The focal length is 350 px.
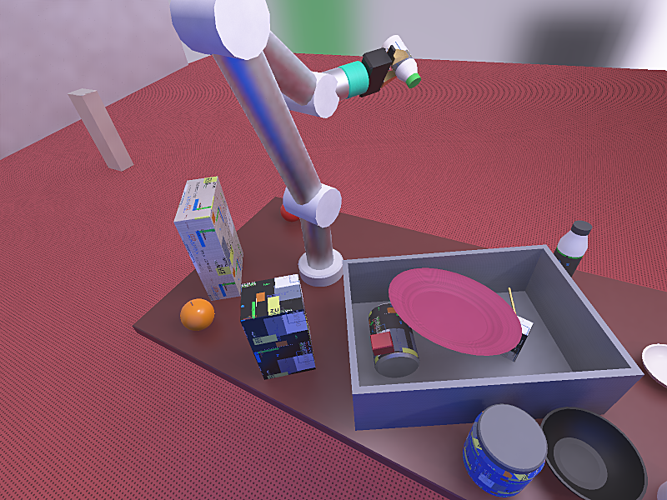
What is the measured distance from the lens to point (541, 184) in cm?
213.2

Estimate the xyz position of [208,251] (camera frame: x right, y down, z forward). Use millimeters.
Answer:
(-243, 2, 674)

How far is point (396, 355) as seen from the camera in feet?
1.803

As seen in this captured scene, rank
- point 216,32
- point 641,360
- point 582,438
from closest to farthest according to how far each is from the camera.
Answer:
1. point 216,32
2. point 582,438
3. point 641,360

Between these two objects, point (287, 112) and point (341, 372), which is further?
point (341, 372)

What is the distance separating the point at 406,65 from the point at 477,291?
18.83 inches

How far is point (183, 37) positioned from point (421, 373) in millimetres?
601

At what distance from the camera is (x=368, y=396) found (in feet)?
1.530

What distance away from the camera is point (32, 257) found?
6.435 feet

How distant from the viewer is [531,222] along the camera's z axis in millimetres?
1873

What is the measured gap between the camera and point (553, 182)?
7.009 ft

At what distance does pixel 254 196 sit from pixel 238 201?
11.1cm

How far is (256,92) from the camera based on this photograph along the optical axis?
456 millimetres

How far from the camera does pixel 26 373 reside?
1.400 metres

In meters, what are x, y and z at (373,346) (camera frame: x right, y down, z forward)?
(0.063, 0.149, 0.540)

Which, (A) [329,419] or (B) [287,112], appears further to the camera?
(A) [329,419]

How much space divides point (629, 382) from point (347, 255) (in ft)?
1.799
